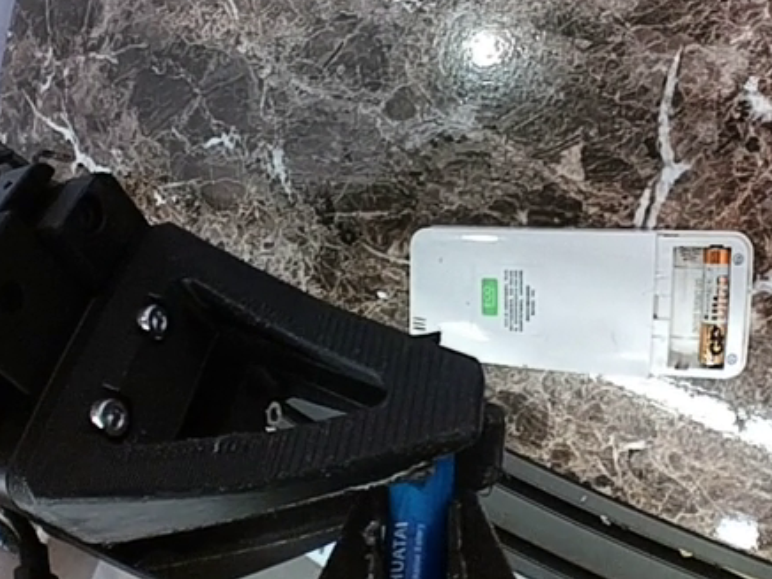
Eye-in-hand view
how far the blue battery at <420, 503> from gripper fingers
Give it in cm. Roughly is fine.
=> 1 cm
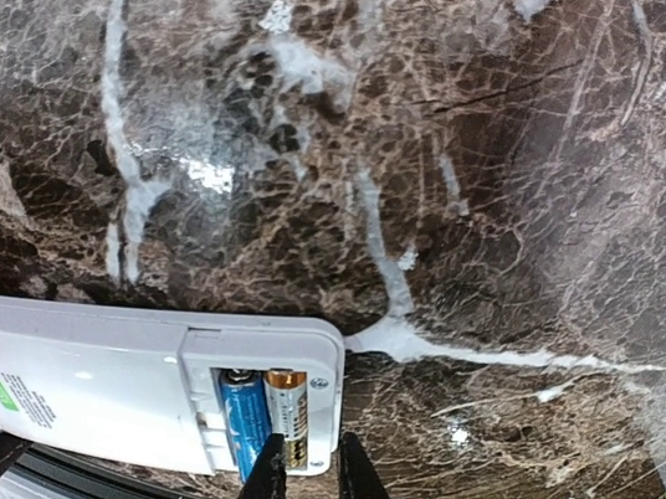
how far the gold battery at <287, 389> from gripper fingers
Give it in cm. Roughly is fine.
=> 2 cm
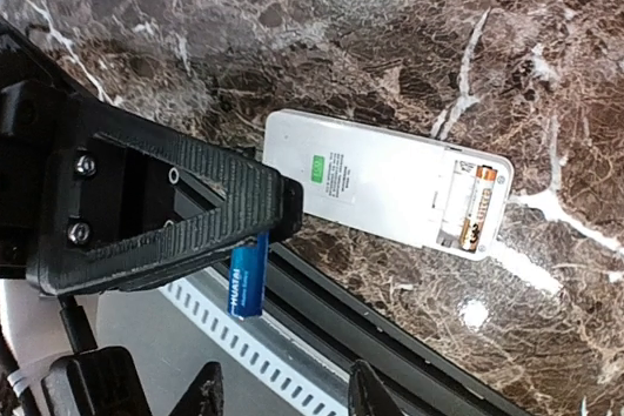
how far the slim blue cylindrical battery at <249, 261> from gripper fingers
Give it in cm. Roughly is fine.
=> 3 cm
